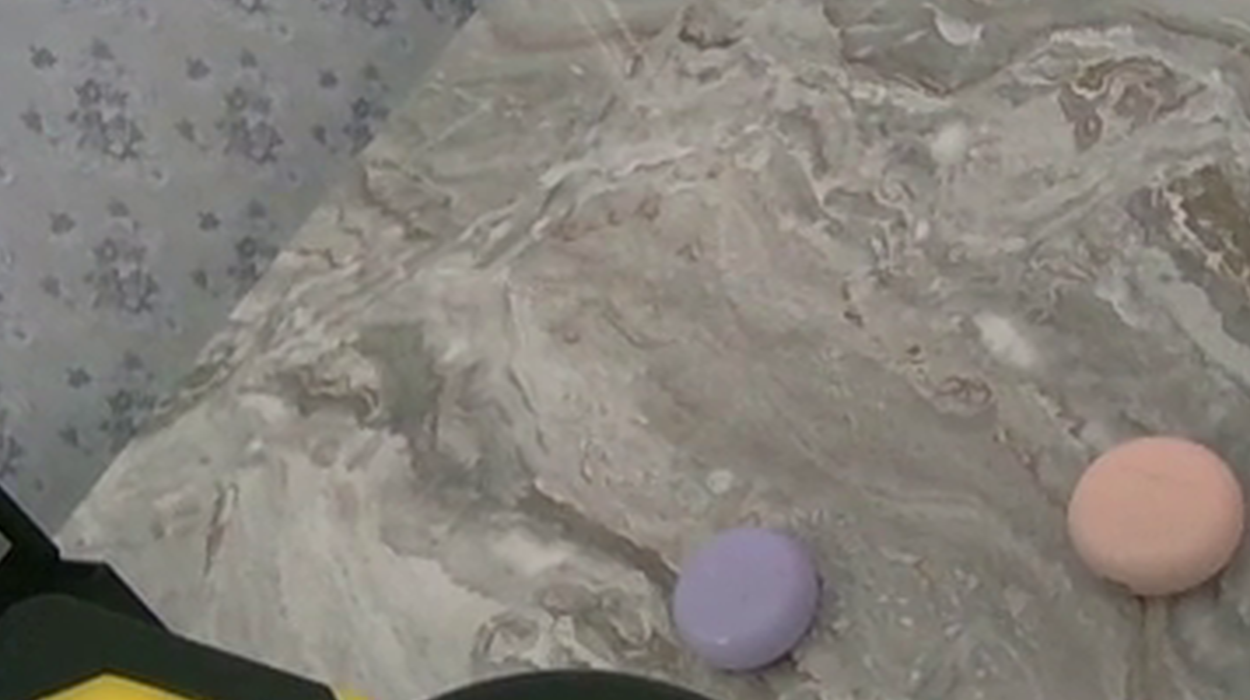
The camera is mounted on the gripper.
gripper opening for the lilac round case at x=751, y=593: 0.049 m
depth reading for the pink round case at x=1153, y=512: 0.394 m
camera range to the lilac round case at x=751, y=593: 0.446 m
